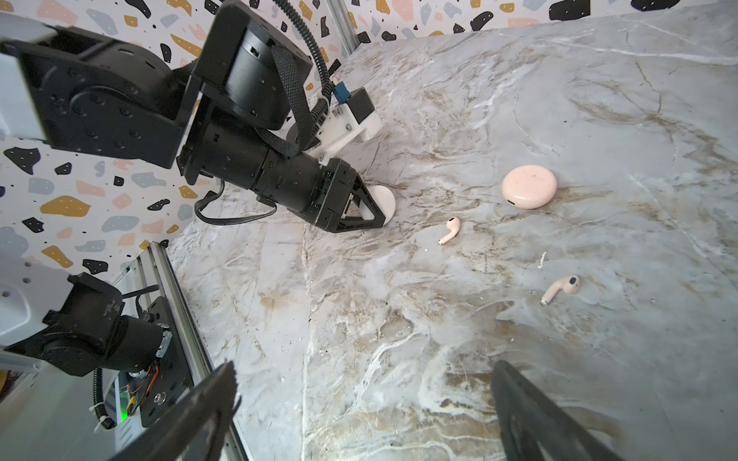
- pixel (118, 92) or the bench located at (399, 344) farther away: the bench located at (399, 344)
- depth of pixel (490, 422): 0.197 metres
- camera range to pixel (320, 284): 0.336 metres
- pixel (472, 379) distance from viewpoint: 0.217 metres
